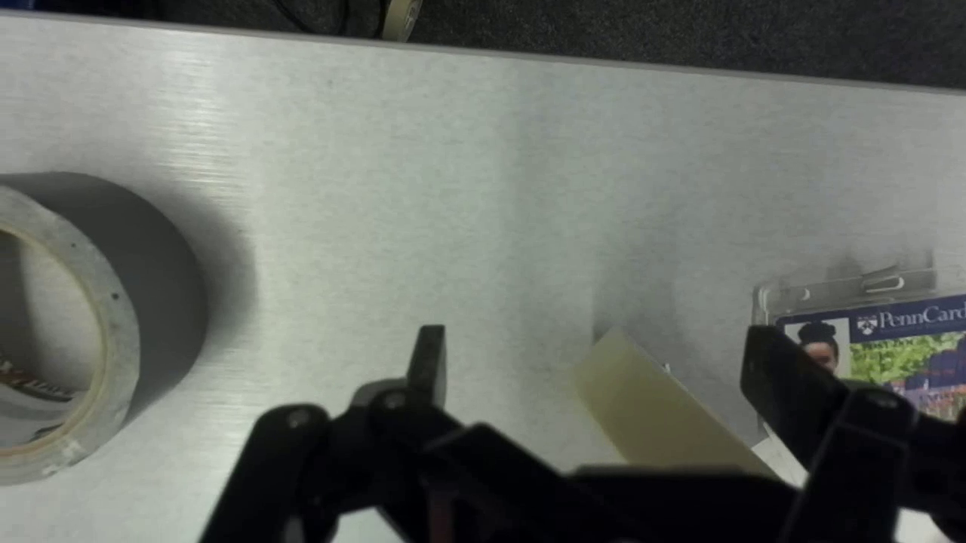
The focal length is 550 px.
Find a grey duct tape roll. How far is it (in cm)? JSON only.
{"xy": [72, 213], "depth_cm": 17.8}
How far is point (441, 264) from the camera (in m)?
0.23
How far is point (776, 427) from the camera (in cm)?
14.1
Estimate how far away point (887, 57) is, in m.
1.01
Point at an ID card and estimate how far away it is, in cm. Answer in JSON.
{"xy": [890, 344], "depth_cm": 22.9}
